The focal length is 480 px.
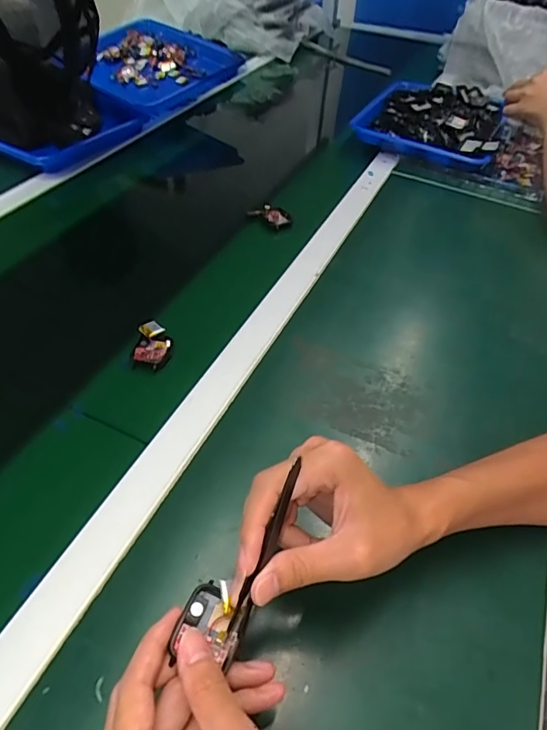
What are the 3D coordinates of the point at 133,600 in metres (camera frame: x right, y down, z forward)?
(-0.098, 0.166, 0.336)

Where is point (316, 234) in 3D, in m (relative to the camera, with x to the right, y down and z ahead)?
(0.060, -0.183, 0.668)

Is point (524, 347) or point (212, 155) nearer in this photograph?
point (524, 347)

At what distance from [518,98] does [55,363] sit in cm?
98.2

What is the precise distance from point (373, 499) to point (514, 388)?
296 mm

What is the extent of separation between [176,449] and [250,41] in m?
1.180

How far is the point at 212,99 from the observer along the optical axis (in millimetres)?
1112

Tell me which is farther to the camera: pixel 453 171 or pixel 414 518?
pixel 453 171

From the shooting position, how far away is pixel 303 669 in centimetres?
31.6

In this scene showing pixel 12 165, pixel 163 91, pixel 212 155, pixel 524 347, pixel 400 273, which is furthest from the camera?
pixel 212 155

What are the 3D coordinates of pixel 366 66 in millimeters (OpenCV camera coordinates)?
(234, -754, 1206)

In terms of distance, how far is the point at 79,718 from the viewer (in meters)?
0.292

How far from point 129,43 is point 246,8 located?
349 mm

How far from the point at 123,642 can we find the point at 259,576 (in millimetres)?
128

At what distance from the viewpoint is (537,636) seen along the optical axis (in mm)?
334

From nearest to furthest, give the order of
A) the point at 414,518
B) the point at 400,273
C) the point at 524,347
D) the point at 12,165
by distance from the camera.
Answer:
1. the point at 414,518
2. the point at 524,347
3. the point at 400,273
4. the point at 12,165

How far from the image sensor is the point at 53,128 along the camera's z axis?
754 millimetres

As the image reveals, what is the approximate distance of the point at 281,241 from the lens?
684 millimetres

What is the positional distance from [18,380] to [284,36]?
104.2cm

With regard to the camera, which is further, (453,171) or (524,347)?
(453,171)

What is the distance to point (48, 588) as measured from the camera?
1.090 ft

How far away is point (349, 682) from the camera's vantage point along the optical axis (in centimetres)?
31.3

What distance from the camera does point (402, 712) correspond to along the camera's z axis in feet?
0.995
